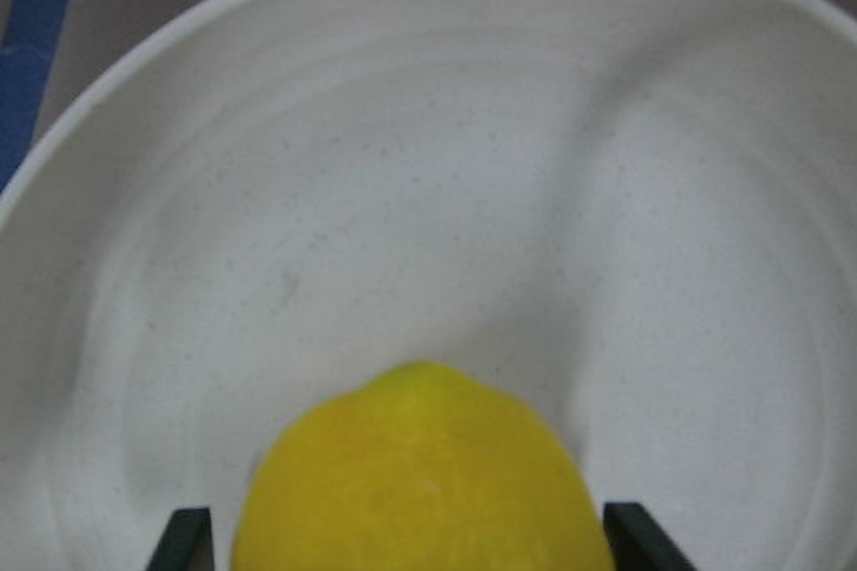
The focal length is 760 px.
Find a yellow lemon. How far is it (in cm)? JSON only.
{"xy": [426, 521], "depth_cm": 10.8}
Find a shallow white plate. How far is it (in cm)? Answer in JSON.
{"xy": [475, 162], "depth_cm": 14.2}
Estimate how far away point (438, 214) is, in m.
0.145
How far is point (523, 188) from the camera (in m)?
0.143
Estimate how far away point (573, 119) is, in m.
0.139
